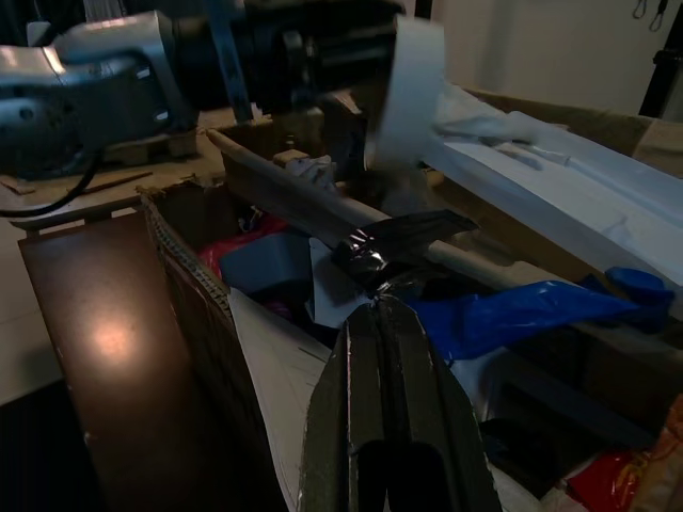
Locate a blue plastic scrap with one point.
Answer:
(511,310)

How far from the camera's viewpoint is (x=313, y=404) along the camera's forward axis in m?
0.078

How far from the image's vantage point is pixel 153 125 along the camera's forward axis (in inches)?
8.83

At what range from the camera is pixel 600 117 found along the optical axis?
366mm

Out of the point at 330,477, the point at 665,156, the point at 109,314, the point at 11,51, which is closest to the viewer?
the point at 330,477

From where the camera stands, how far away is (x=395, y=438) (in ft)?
0.223

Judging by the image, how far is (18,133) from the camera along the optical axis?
7.98 inches

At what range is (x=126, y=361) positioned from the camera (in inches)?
15.57

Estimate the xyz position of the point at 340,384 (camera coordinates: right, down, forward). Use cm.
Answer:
(0.0, 2.4, 7.5)

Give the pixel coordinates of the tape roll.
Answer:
(411, 85)

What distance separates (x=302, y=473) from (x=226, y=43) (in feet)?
0.643

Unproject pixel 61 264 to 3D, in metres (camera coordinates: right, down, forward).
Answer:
(-0.354, 0.021, 0.538)

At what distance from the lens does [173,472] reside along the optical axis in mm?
299

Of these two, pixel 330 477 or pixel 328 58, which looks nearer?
pixel 330 477

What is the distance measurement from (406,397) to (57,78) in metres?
0.220

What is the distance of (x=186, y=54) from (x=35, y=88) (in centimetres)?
7.0

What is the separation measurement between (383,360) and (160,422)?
31.9cm

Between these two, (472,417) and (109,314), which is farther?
(109,314)

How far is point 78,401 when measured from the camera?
35.2cm
